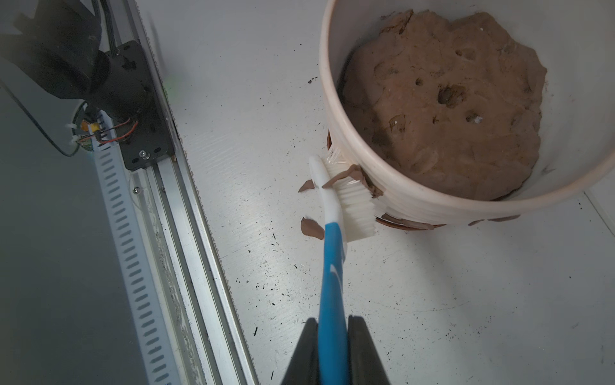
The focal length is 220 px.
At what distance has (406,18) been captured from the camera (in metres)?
0.18

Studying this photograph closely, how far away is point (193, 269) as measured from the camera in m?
0.29

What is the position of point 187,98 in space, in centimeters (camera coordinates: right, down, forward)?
(-19.7, -14.2, 32.9)

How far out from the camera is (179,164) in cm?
31.4

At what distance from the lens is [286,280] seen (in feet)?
0.92

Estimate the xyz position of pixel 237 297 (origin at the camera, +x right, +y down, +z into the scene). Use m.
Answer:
(-0.103, 0.122, 0.282)

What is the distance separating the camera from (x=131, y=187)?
31.3cm

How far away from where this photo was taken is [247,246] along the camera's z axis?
291 mm

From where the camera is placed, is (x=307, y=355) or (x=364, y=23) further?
(x=364, y=23)

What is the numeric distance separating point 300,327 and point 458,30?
1.072ft

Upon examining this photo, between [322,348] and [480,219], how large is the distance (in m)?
0.11

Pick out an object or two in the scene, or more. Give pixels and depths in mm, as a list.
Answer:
- brush [332, 213]: 113 mm

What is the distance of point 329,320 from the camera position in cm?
7.2

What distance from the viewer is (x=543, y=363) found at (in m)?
0.25

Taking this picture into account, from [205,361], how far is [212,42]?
431 mm

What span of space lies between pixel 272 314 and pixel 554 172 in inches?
11.72

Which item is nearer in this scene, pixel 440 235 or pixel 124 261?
pixel 440 235

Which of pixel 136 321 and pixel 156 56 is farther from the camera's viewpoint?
pixel 156 56
